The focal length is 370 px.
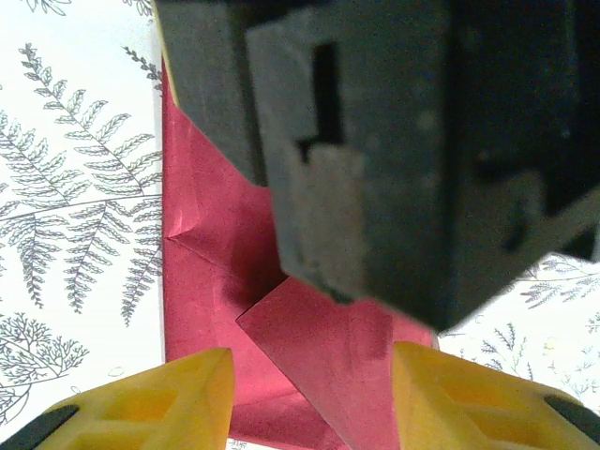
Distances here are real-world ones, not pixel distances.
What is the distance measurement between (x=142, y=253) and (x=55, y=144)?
47 millimetres

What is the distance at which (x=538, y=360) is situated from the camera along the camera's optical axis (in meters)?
0.235

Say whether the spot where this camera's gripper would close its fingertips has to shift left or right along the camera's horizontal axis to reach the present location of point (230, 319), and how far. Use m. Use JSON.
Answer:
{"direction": "left", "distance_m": 0.033}

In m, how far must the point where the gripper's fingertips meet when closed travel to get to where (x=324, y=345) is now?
0.057

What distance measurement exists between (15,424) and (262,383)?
0.320 ft

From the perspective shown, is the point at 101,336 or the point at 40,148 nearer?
the point at 40,148

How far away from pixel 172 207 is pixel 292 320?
64mm

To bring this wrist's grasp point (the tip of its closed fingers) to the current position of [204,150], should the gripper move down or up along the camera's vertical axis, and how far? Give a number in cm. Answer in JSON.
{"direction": "up", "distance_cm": 6.1}

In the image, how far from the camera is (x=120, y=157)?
12.8 cm

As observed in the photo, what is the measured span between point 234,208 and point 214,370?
0.076 m

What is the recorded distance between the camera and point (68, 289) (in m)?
0.135

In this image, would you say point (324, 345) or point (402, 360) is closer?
point (402, 360)

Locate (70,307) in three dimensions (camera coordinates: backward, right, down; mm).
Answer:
(-137, -88, 31)

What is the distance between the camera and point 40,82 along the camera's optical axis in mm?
116

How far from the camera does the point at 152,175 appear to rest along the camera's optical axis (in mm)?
133

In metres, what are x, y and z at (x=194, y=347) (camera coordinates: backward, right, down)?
(-0.155, -0.046, 0.052)

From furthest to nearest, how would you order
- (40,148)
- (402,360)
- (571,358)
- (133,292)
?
(571,358) > (133,292) > (40,148) > (402,360)

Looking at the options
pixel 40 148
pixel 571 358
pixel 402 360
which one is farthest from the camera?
pixel 571 358

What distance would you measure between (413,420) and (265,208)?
9.4cm

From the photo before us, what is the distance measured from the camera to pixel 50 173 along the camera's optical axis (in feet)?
0.404

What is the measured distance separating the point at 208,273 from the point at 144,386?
78 millimetres

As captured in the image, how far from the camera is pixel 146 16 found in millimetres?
119

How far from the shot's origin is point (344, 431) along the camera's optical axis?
0.508 feet

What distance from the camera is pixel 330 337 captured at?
0.148 metres

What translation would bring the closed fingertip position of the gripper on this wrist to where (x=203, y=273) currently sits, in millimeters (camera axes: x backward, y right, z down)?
(-55, -42, -15)

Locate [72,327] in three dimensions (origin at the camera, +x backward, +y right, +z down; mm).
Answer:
(-139, -89, 39)

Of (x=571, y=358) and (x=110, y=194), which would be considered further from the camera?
(x=571, y=358)
